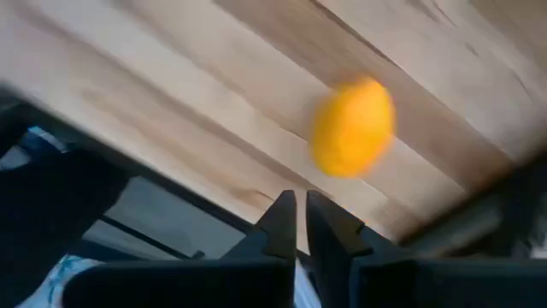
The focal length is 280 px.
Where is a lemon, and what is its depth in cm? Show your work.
Pixel: (352, 127)
Edges: (318, 167), (387, 90)
Apparent span = √((387 − 318)² + (167 − 90)²) = 103 px
Real span ≈ 7.8 cm
Depth = focal length × real span / apparent span = 280 × 7.8 / 103 = 21.2 cm
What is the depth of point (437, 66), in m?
0.205
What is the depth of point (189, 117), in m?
0.261
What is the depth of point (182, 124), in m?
0.267
